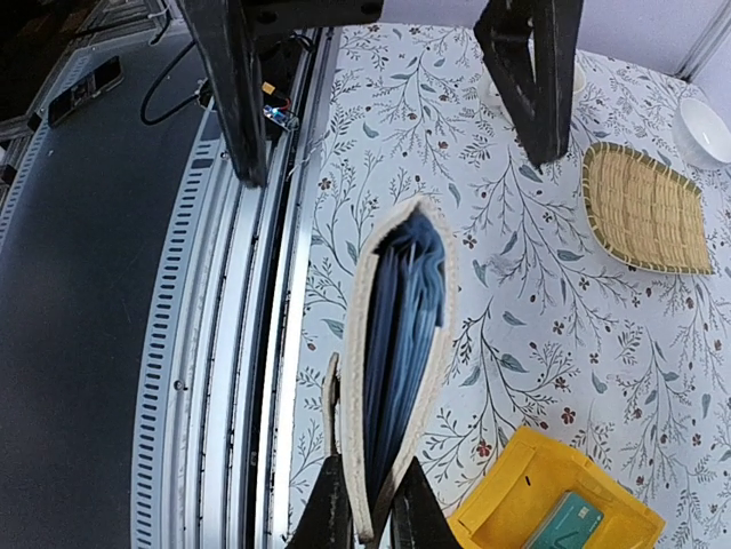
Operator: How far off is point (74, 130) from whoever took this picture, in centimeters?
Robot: About 48.0 centimeters
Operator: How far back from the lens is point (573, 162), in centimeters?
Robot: About 44.0 centimeters
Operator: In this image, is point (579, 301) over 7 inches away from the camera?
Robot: Yes
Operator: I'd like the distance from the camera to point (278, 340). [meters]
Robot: About 0.376 meters
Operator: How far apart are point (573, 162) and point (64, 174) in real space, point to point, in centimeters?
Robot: About 72.2 centimeters
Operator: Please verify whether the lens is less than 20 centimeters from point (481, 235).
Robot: No
